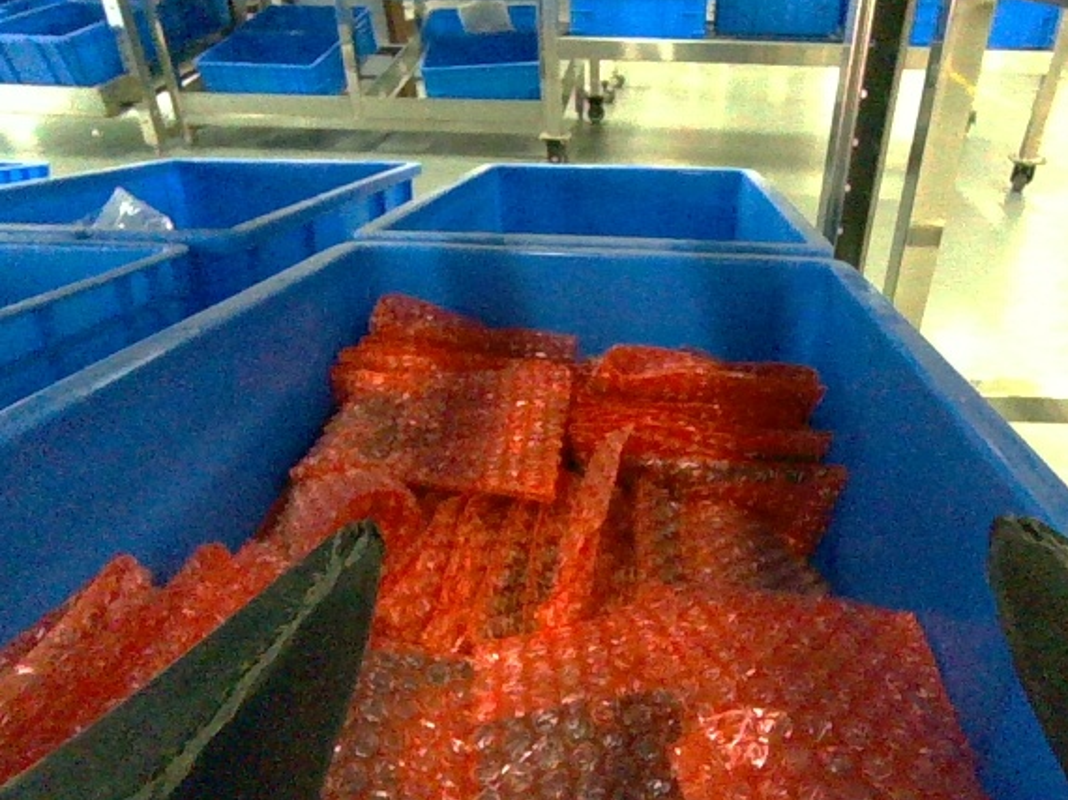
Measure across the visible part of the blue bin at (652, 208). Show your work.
Actual span ≈ 34.4 cm
Edges: (416, 200), (798, 213)
Span in the image = √((798 − 416)² + (213 − 200)²) = 382 px
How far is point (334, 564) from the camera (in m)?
0.09
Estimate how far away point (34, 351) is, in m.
0.40
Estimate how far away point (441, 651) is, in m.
0.27
